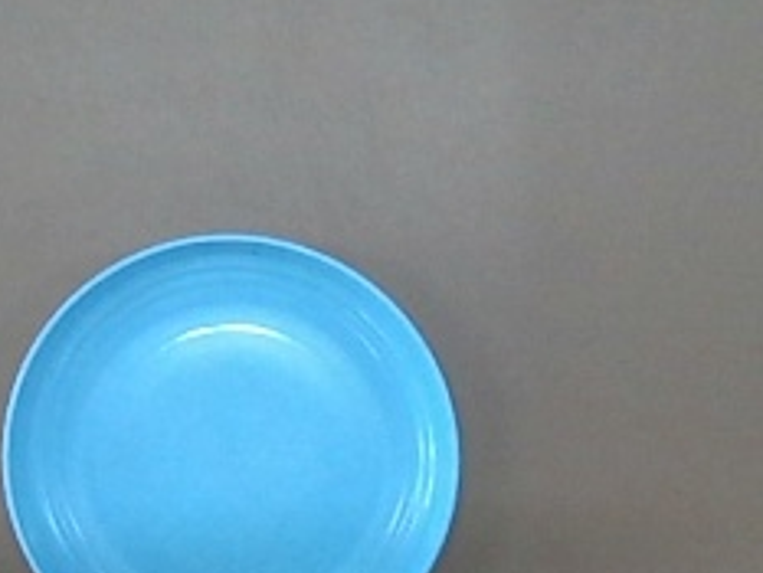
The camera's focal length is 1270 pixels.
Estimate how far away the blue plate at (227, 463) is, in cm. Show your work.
Actual size ≈ 19.9 cm
Edges: (1, 461), (460, 461)
Size in pixels = 460 - 1 = 459 px
Distance = focal length × actual size / size in pixels = 1270 × 19.9 / 459 = 55.1 cm
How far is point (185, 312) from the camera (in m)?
0.56
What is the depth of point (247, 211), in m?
0.56
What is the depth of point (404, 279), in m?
0.57
